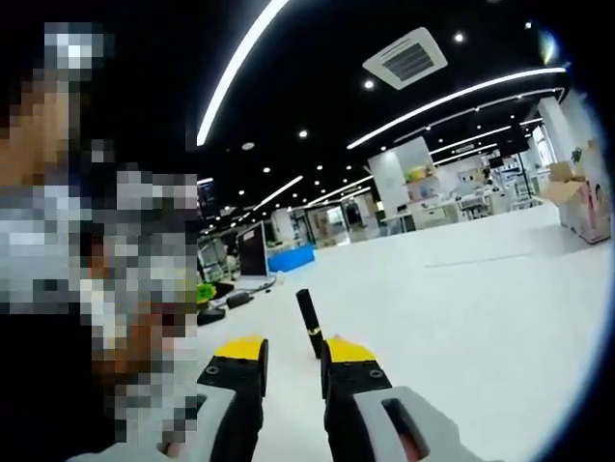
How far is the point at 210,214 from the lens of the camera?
5.355 ft

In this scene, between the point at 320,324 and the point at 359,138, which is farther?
the point at 359,138

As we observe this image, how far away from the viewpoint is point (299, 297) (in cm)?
23.9

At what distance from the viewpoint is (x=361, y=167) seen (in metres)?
5.51

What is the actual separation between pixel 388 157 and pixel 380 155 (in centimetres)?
26.3

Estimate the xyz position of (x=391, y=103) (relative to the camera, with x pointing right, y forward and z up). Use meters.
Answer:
(1.592, 3.054, 2.404)

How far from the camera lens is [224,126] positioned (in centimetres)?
271.8

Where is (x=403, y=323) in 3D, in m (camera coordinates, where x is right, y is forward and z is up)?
(0.144, 0.256, -0.134)

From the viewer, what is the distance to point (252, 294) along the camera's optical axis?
0.73m

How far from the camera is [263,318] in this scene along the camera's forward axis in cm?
44.8

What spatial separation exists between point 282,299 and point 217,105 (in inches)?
88.08

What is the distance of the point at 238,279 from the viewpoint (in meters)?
1.10

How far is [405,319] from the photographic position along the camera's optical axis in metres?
0.27

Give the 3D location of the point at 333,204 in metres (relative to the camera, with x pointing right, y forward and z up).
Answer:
(0.695, 5.380, 0.710)

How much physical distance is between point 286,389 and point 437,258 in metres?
0.51

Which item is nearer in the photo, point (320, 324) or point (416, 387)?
point (416, 387)

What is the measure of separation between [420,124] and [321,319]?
17.434 ft

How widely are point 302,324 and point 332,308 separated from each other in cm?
7.5

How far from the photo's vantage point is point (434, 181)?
10.590 feet

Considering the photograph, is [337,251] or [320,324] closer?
[320,324]

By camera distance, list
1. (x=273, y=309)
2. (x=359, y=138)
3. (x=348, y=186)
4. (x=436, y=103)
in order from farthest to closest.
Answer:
(x=348, y=186) → (x=359, y=138) → (x=436, y=103) → (x=273, y=309)

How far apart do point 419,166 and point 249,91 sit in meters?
3.28

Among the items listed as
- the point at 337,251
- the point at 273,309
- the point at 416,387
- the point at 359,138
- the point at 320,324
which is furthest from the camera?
the point at 359,138
